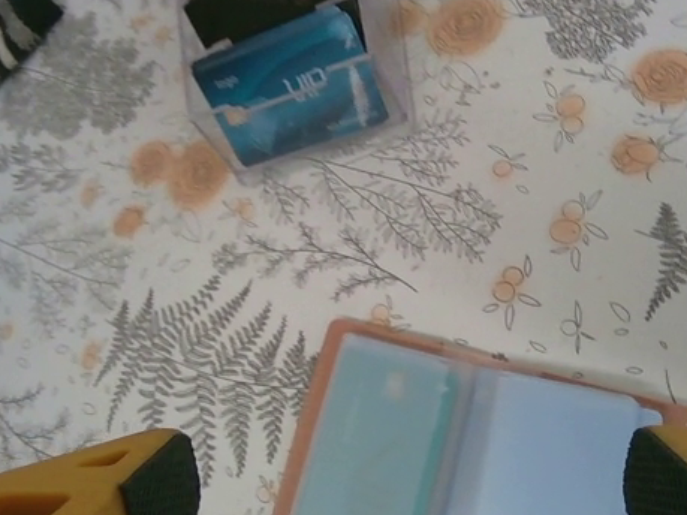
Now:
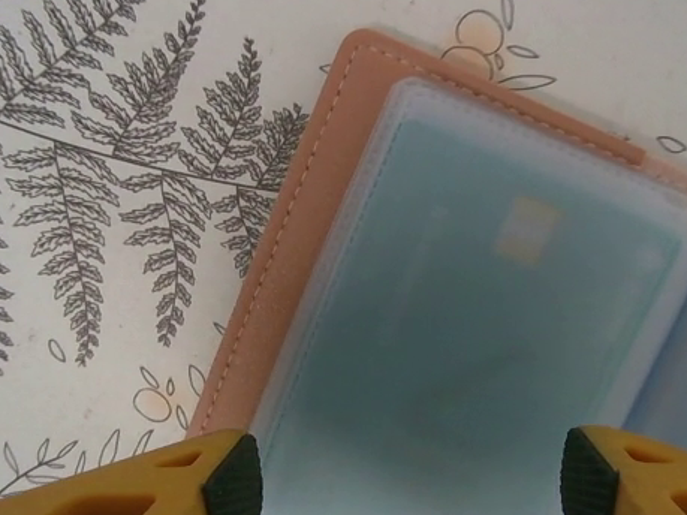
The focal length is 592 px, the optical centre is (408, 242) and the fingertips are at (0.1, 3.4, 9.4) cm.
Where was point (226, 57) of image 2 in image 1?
[293, 339]
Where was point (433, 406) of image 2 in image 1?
[365, 470]
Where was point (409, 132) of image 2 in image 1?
[347, 353]
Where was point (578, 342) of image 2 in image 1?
[420, 430]
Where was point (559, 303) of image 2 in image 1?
[410, 414]
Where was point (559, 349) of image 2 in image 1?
[413, 435]
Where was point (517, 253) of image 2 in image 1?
[391, 394]
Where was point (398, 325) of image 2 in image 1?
[349, 435]
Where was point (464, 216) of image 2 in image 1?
[370, 383]
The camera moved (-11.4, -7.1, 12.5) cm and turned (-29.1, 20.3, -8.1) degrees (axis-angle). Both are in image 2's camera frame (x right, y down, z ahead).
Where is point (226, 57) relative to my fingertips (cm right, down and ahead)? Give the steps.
In image 1: (293, 339)
Lens distortion: small
Without the rotation = (293, 339) rotated by (29.1, -20.3, 8.1) degrees = (37, -23)
Disparity in x = 37 − 226 = -189 px
Pixels from centre = 37 − 408 = -371 px
Depth = (focal length × move right − pixels from centre × move ahead) / disparity = (592 × (-11.4) − (-371) × 12.5) / (-189) = (-6748.8 − (-4637.5)) / (-189) = -2111.3 / (-189) = 11.2 cm
Right of the camera = (x − centre x) × depth / focal length = (226 − 408) × 11.2 / 592 = -3.4 cm
Down from the camera = (y − centre y) × depth / focal length = (57 − 242) × 11.2 / 592 = -3.5 cm
From the fingertips = (right, down, depth) − fingertips = (-3.4, -3.5, 11.2) − (0.1, 3.4, 9.4) = (-3.5, -6.9, 1.8) cm
Would the fingertips close on that exact spot? no
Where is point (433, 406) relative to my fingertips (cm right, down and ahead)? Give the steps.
In image 1: (365, 470)
Lens distortion: small
Without the rotation = (365, 470) rotated by (29.1, -20.3, 8.1) degrees = (132, 138)
Disparity in x = 132 − 433 = -301 px
Pixels from centre = 132 − 408 = -276 px
Depth = (focal length × move right − pixels from centre × move ahead) / disparity = (592 × (-11.4) − (-276) × 12.5) / (-301) = (-6748.8 − (-3450)) / (-301) = -3298.8 / (-301) = 11.0 cm
Right of the camera = (x − centre x) × depth / focal length = (433 − 408) × 11.0 / 592 = 0.5 cm
Down from the camera = (y − centre y) × depth / focal length = (406 − 242) × 11.0 / 592 = 3.0 cm
From the fingertips = (right, down, depth) − fingertips = (0.5, 3.0, 11.0) − (0.1, 3.4, 9.4) = (0.4, -0.4, 1.6) cm
Would the fingertips close on that exact spot? no
